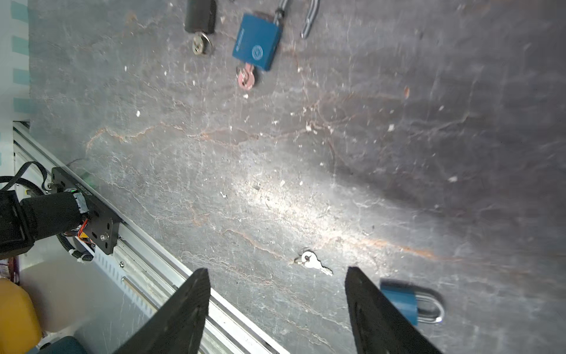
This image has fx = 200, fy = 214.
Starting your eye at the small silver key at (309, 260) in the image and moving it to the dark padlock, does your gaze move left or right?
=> left
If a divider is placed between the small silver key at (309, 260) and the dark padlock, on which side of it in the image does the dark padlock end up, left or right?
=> left
